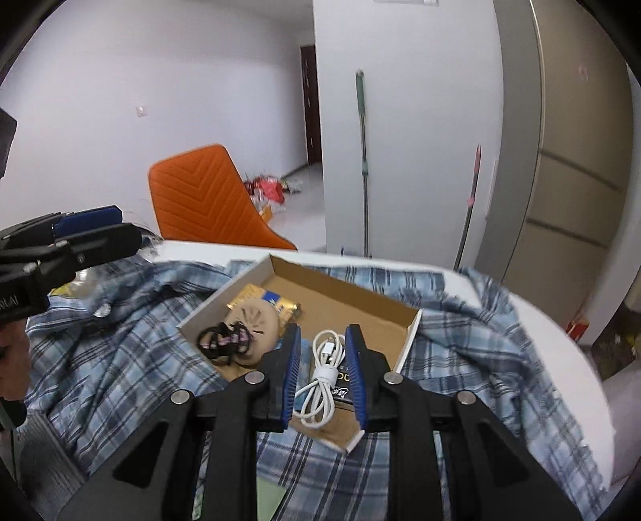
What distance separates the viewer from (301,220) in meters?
2.322

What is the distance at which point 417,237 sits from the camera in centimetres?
135.1

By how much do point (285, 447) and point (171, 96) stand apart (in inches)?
89.31

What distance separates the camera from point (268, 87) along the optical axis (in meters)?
2.523

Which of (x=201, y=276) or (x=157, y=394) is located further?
(x=201, y=276)

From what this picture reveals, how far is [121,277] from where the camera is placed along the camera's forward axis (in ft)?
0.989

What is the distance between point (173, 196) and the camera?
762mm

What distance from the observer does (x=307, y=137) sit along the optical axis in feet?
12.440

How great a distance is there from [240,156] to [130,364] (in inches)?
104.40

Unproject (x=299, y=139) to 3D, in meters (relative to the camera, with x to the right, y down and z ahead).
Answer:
(-0.330, -2.090, 3.620)

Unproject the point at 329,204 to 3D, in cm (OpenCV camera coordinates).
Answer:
(6.1, -37.9, 143.8)

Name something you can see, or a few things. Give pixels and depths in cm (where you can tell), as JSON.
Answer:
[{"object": "coiled white cable", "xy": [323, 373]}, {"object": "blue plaid shirt", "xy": [120, 321], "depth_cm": 29.4}, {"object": "shallow cardboard box", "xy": [347, 292], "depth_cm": 32.6}, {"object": "white table", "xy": [561, 353]}, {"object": "black pack", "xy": [347, 381]}]

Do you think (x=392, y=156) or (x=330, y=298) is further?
(x=392, y=156)

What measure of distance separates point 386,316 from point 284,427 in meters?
0.261

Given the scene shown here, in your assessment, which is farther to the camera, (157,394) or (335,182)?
(335,182)

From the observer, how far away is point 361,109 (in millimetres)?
1039

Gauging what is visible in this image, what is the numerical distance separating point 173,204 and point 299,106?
354.5 cm

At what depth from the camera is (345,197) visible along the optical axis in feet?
4.516
